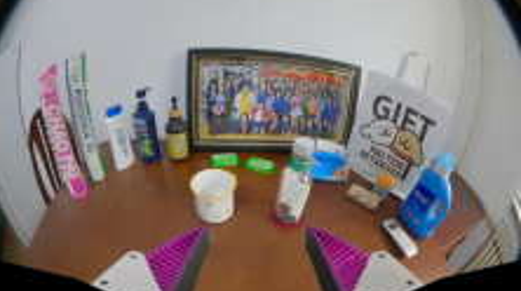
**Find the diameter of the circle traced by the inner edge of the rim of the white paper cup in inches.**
3.4 inches.

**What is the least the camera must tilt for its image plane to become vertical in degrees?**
29°.

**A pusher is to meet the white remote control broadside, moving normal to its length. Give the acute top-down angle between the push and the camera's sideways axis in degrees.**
16°.

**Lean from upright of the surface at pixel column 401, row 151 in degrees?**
1°.

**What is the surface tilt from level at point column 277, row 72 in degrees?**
78°.

